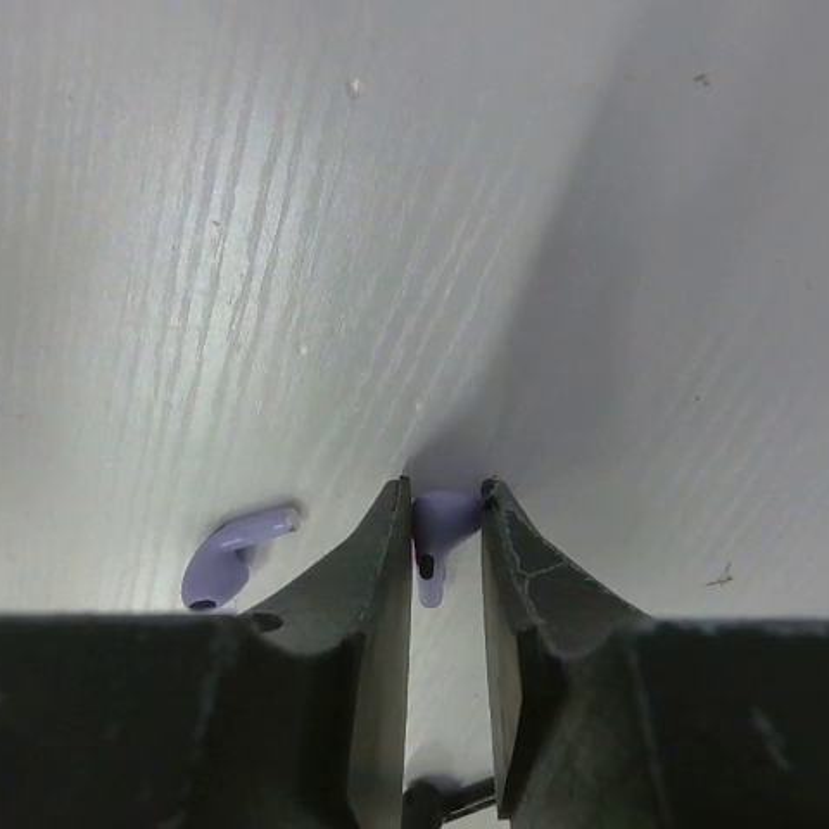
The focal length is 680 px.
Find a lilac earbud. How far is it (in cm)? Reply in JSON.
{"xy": [218, 570], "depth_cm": 15.5}
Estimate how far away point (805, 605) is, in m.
0.159
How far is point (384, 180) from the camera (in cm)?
12.6
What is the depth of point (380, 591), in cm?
8.7
